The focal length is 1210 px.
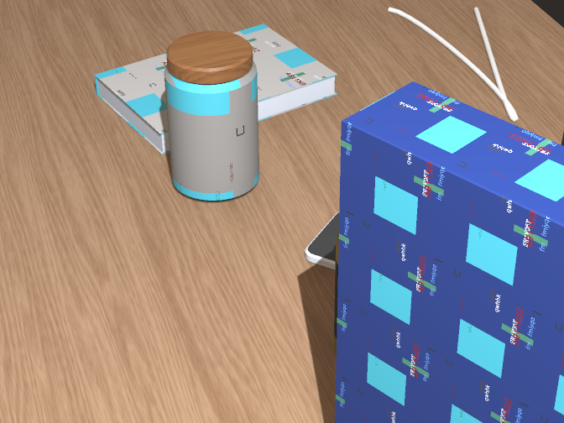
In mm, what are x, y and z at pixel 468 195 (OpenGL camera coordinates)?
(88, 7, -573)

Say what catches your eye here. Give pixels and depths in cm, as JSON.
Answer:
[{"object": "jar", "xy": [212, 115], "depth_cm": 96.5}]

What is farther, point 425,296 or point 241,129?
point 241,129

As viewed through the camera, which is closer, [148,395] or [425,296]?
[425,296]

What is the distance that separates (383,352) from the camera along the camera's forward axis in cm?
67.3

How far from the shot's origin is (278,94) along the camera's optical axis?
3.695 feet

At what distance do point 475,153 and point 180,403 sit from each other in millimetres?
327

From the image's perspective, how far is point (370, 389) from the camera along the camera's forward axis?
0.70 metres

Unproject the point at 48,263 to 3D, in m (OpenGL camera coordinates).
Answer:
(-0.185, -0.041, -0.953)

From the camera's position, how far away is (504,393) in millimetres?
615

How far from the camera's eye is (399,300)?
64.4cm

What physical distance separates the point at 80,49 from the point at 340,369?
0.65 metres

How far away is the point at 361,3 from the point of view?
1.33 metres

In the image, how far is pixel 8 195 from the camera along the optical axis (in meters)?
1.03

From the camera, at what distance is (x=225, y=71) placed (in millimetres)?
949

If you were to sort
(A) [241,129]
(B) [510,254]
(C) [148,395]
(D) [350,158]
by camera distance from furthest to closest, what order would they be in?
(A) [241,129] → (C) [148,395] → (D) [350,158] → (B) [510,254]

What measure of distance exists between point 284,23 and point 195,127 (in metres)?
0.36

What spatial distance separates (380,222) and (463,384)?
9.6 cm
